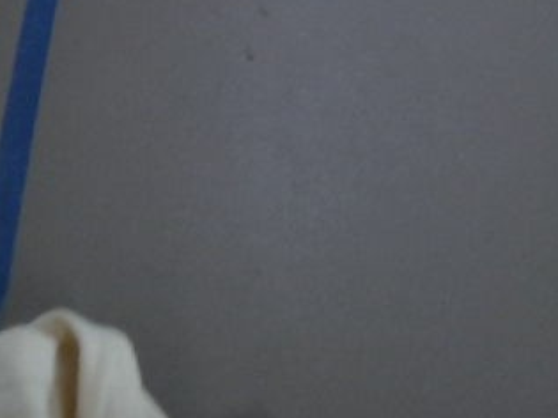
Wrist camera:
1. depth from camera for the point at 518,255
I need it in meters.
The depth is 0.283 m.
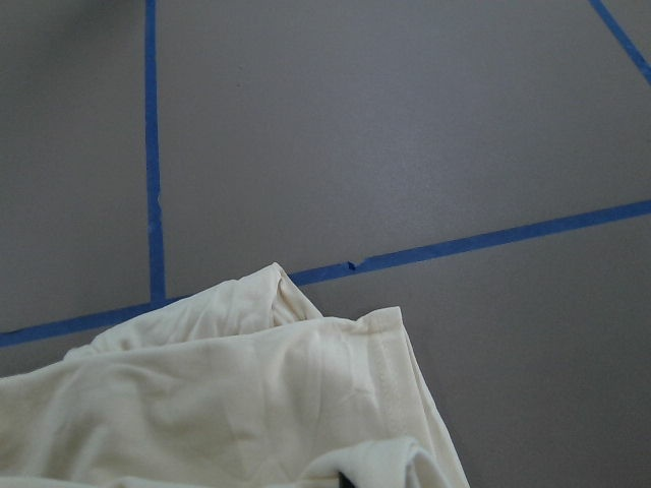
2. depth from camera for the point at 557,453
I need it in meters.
The depth is 0.245 m.
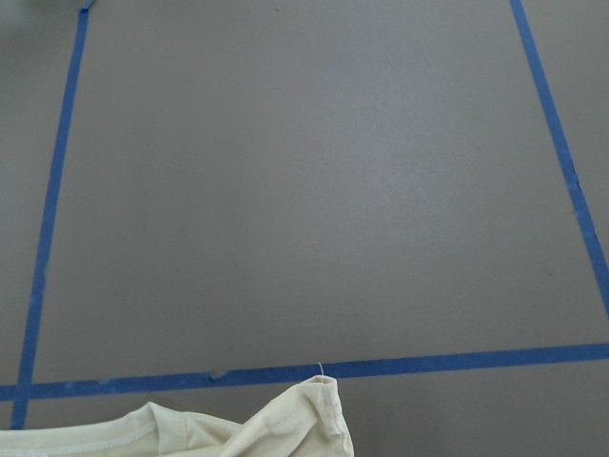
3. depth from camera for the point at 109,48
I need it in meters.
The depth is 0.403 m.
